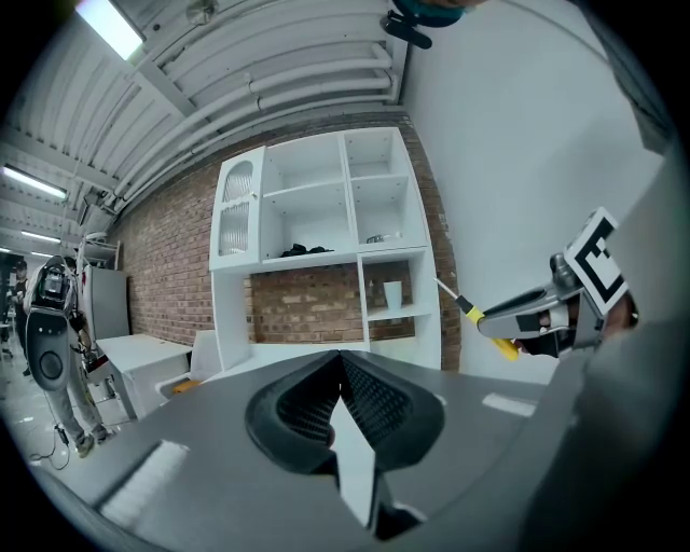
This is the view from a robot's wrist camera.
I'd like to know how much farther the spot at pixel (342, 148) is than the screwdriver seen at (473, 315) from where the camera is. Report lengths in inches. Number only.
19.5
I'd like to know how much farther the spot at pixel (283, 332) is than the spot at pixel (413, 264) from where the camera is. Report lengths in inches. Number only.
7.4
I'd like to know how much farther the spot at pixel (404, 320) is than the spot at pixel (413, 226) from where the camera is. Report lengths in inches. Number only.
7.9
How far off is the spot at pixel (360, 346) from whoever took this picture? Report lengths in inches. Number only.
31.7
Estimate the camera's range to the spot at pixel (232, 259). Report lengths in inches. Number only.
25.9
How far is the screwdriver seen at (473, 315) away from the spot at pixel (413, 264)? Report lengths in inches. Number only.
24.2
